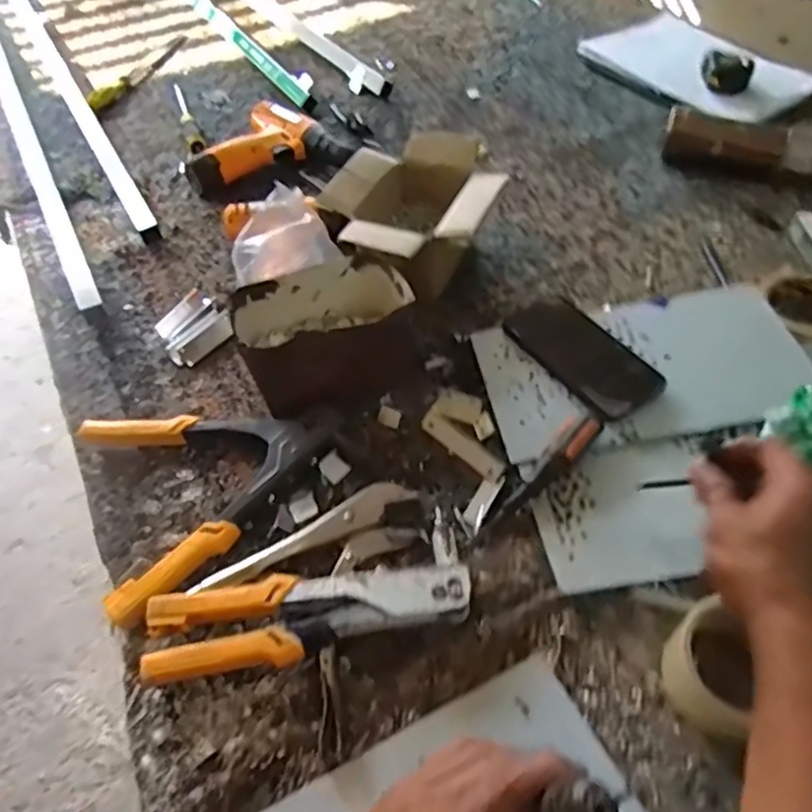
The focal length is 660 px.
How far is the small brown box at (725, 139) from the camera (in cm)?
87.5
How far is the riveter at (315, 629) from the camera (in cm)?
49.4
